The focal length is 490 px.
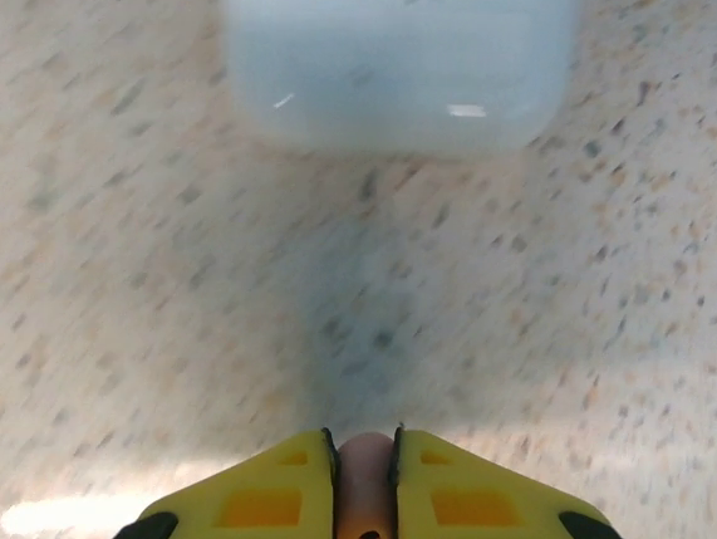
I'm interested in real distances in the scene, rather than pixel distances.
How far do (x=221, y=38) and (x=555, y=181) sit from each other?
0.236 ft

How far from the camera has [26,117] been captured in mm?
90

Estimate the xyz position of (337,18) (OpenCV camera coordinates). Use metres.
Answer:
(-0.003, -0.038, 0.074)

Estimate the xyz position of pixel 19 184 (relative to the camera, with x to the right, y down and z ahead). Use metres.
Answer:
(-0.064, -0.016, 0.092)

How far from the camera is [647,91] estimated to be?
0.334ft

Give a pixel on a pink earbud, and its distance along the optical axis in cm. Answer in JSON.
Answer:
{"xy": [366, 510], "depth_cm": 8.0}

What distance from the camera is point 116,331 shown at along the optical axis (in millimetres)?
97

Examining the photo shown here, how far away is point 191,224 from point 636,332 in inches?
3.89

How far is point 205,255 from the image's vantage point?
0.097 metres

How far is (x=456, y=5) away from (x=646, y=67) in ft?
0.170

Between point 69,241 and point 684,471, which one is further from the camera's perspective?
point 684,471

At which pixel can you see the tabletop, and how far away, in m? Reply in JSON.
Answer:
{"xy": [107, 287], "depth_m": 0.096}

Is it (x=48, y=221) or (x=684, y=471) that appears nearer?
(x=48, y=221)

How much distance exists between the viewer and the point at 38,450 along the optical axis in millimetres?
99

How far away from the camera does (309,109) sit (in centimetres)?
8.2

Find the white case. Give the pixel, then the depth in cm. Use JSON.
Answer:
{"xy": [401, 59], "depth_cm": 7.5}

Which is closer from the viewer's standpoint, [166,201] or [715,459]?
[166,201]

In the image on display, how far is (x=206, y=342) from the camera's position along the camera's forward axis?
0.100m

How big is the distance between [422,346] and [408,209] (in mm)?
29

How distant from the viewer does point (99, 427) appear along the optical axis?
100mm
